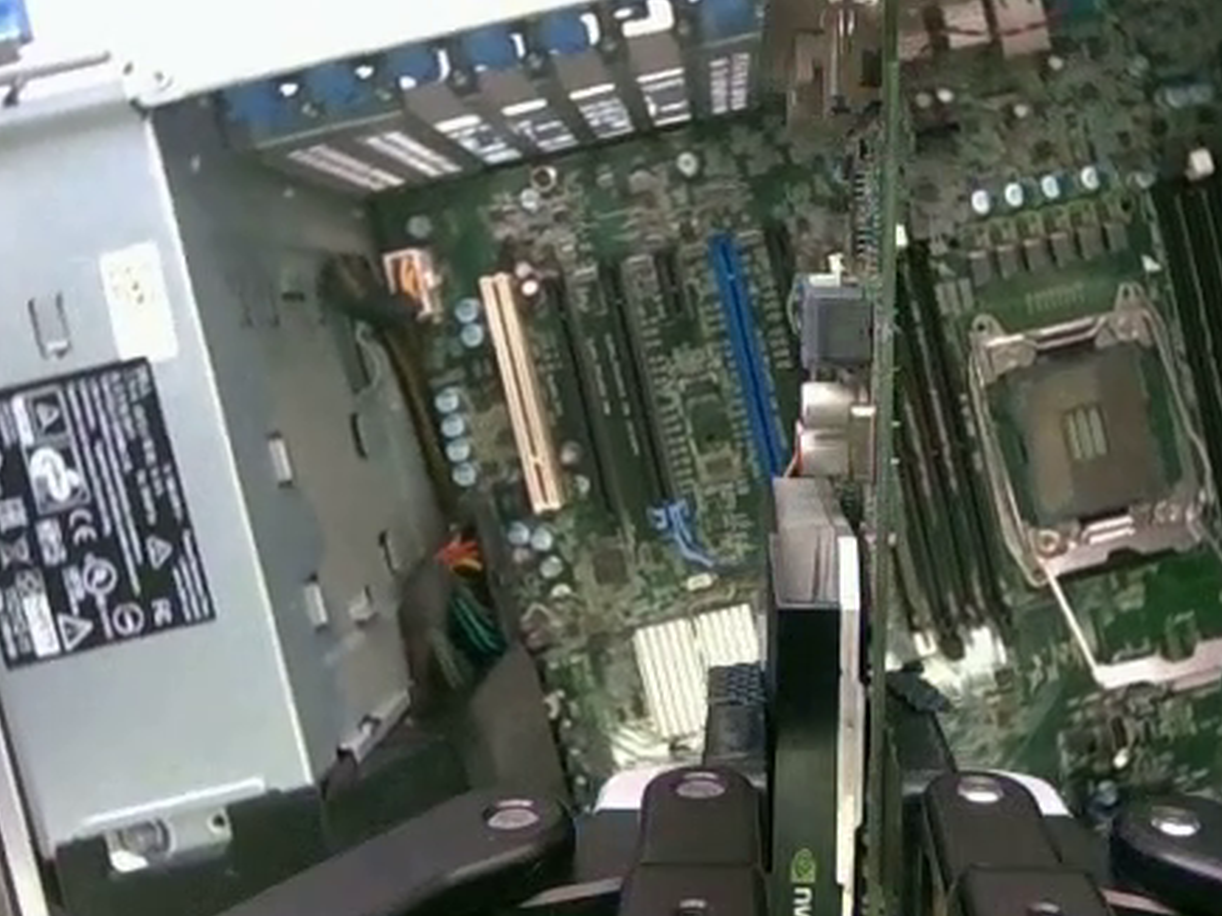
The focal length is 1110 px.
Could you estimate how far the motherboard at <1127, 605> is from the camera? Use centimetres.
About 41.3 cm from the camera.
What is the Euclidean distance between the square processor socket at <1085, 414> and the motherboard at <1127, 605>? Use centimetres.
Roughly 7.4 cm.
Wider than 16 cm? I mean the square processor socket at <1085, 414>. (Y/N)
N
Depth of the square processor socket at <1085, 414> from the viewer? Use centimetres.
The camera is 40.9 cm from the square processor socket at <1085, 414>.
